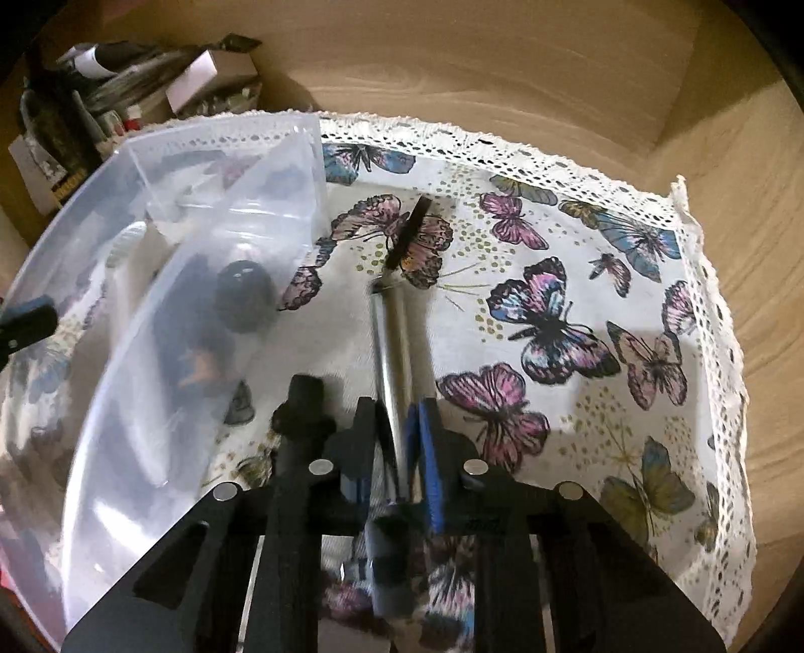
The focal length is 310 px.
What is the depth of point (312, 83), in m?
0.24
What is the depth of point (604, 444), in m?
0.12
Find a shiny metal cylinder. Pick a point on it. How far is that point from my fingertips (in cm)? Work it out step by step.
Where the fingertips would meet: pixel (396, 419), depth: about 12.9 cm
Shiny metal cylinder: pixel (392, 347), depth: about 12.4 cm
Ahead = object depth - fingertip depth = 12.4 - 12.9 = -0.5 cm
Right of the fingertips: about -0.2 cm
Down from the fingertips: about -3.1 cm
Straight-line distance = sqrt(ahead^2 + right^2 + down^2) = sqrt((-0.5)^2 + (-0.2)^2 + (-3.1)^2) = 3.1 cm
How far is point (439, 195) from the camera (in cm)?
19.1
